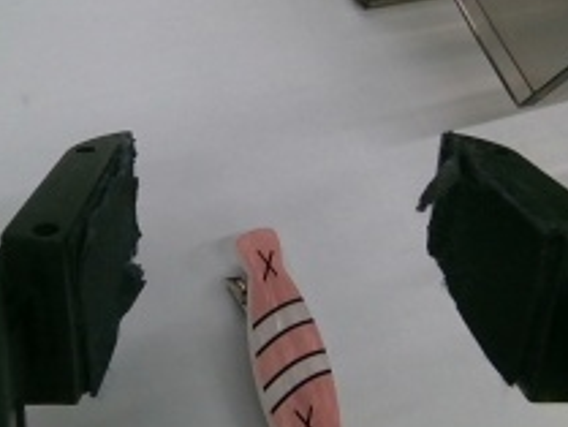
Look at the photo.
camera to the surface at (12, 178) distance pls
In cm, please. Round it. Answer in a sentence.
=> It's 14 centimeters away.
What distance separates the surface at (199, 12) from the surface at (275, 202) in cm? Round it. Tell me briefly.
=> Somewhere around 7 centimeters.
For this image, determine the depth of the surface at (275, 202). In cm, please. Round it. Answer in a sentence.
=> The surface at (275, 202) sits about 16 centimeters away.
